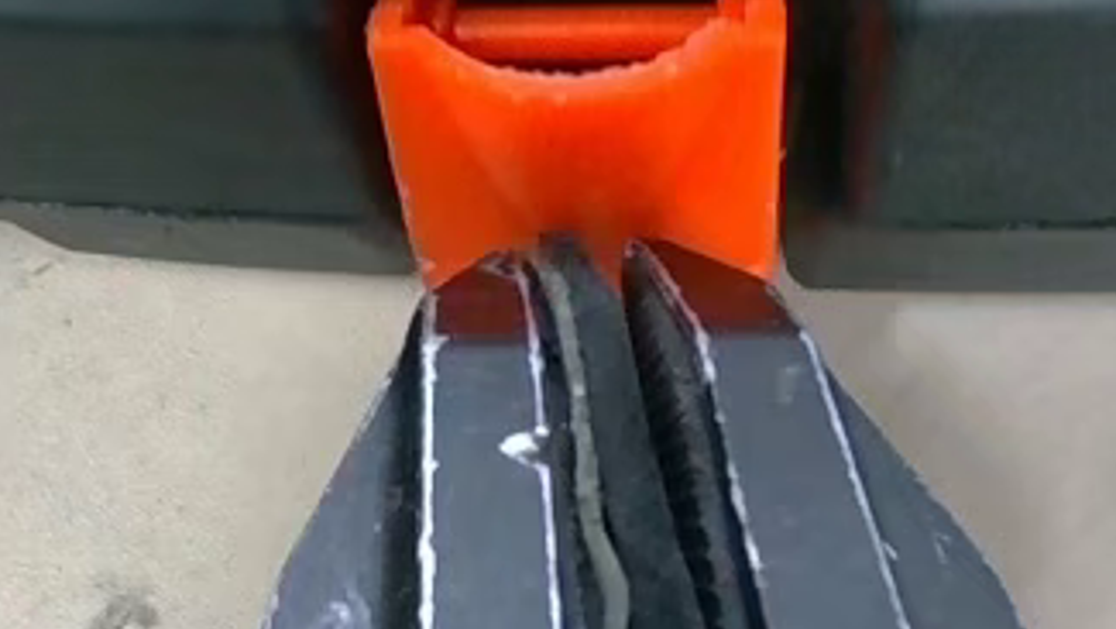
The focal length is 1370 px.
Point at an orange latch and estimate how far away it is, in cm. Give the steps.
Location: (612, 128)
Endpoints: (384, 114), (782, 106)
Apparent size = √((782 - 384)² + (114 - 106)²) = 398 px
True size ≈ 2.5 cm
Depth = focal length · true size / apparent size = 1370 · 2.5 / 398 = 8.6 cm
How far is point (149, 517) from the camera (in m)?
0.121
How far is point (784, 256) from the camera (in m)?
0.109
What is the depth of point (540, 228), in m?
0.092
